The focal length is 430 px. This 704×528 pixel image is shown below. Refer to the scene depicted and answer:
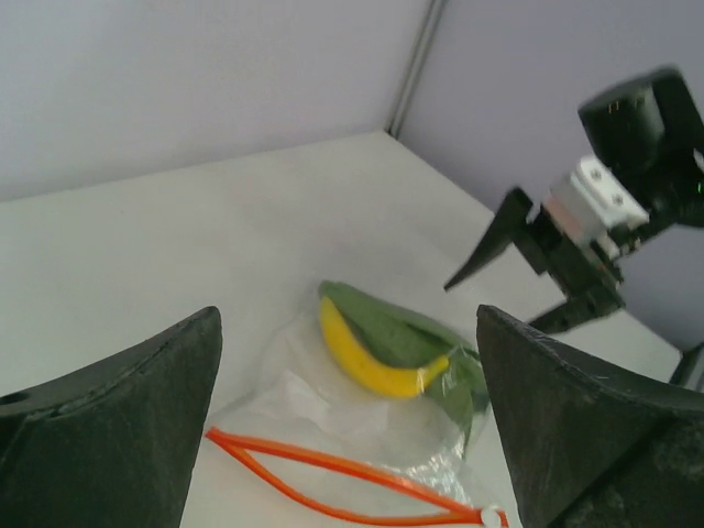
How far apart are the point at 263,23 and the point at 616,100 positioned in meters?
0.505

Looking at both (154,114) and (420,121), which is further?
(420,121)

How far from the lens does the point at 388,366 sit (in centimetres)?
46.4

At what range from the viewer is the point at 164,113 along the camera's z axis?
1.961 ft

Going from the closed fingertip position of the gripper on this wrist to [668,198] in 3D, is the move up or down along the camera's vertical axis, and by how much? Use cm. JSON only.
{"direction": "up", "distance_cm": 6.8}

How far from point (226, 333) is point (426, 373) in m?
0.224

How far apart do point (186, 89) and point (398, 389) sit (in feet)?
1.627

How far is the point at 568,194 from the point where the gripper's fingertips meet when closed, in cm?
18.9

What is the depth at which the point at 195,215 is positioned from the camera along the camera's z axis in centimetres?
60.0

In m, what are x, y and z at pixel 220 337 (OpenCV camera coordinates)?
(-0.047, 0.025, 0.149)

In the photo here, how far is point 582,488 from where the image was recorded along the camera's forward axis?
0.269ft

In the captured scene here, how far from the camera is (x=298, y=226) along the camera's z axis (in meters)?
0.644

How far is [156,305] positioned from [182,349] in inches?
16.00

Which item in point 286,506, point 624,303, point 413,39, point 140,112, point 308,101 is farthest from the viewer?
point 413,39

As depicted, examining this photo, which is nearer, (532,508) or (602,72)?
(532,508)

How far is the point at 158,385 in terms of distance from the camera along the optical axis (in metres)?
0.101

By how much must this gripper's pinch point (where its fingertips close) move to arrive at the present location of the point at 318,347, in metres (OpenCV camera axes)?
(-0.040, 0.076, 0.346)

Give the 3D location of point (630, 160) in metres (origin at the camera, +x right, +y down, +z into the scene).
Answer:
(0.203, -0.077, 0.312)

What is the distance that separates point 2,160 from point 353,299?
0.445 meters

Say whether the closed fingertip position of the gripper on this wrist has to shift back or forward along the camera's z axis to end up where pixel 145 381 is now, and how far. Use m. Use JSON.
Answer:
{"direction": "back", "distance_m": 0.054}

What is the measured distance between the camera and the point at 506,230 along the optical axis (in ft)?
1.137

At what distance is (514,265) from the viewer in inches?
28.15

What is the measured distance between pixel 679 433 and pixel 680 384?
0.723 metres

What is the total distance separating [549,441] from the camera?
9.6 centimetres

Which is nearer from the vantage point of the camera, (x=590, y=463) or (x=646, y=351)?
(x=590, y=463)

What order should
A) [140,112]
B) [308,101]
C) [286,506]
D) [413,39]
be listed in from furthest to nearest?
[413,39] → [308,101] → [140,112] → [286,506]

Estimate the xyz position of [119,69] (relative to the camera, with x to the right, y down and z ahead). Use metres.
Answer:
(-0.292, -0.241, 0.524)
